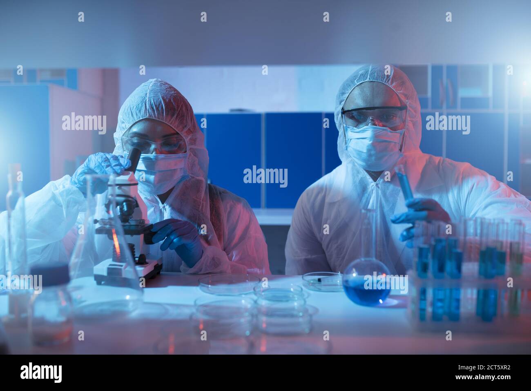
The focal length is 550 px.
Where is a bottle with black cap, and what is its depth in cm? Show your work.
Pixel: (50, 305)
Endpoints: (49, 344), (51, 262)
Apparent size = √((51 - 49)² + (344 - 262)²) = 82 px
Actual size ≈ 11.5 cm
Depth = focal length × actual size / apparent size = 550 × 11.5 / 82 = 77.1 cm
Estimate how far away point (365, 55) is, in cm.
111.3
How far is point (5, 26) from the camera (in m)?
1.01
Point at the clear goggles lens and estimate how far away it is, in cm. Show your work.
Pixel: (376, 117)
Endpoints: (343, 117), (405, 117)
Apparent size = 405 - 343 = 62 px
Actual size ≈ 17.0 cm
Depth = focal length × actual size / apparent size = 550 × 17.0 / 62 = 150.8 cm
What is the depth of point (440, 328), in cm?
80.4
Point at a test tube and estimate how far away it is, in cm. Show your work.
Pixel: (487, 269)
Endpoints: (486, 321), (488, 219)
Apparent size = √((488 - 486)² + (321 - 219)²) = 102 px
Actual size ≈ 15.1 cm
Depth = focal length × actual size / apparent size = 550 × 15.1 / 102 = 81.4 cm
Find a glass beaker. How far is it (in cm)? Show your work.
Pixel: (103, 257)
Endpoints: (99, 175), (105, 316)
Apparent size = √((105 - 99)² + (316 - 175)²) = 141 px
Actual size ≈ 23.1 cm
Depth = focal length × actual size / apparent size = 550 × 23.1 / 141 = 90.1 cm
